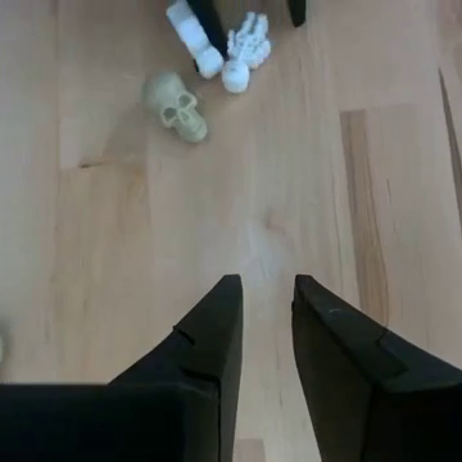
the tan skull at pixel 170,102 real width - 1.7 cm.
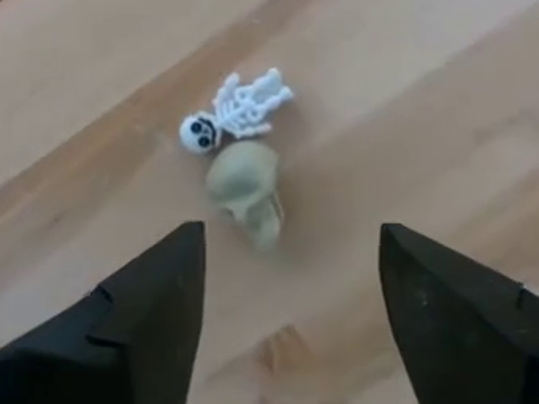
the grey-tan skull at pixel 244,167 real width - 1.8 cm.
